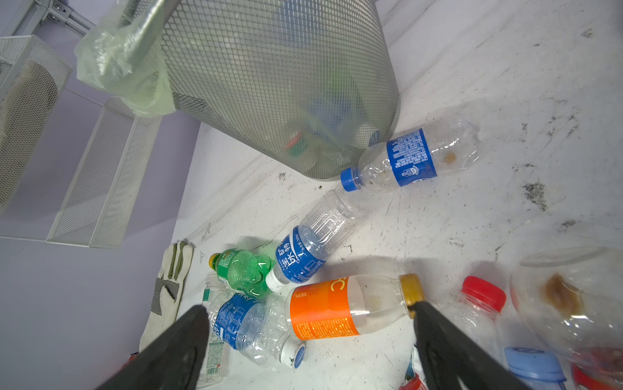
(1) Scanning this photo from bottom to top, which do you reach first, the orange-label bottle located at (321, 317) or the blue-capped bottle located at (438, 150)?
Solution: the orange-label bottle
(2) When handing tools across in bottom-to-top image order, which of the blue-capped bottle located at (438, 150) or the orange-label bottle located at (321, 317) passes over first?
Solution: the orange-label bottle
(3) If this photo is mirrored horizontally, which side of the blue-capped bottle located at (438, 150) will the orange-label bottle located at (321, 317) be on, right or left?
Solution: right
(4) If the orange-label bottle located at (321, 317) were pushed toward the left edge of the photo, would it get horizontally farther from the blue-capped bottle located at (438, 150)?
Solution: yes
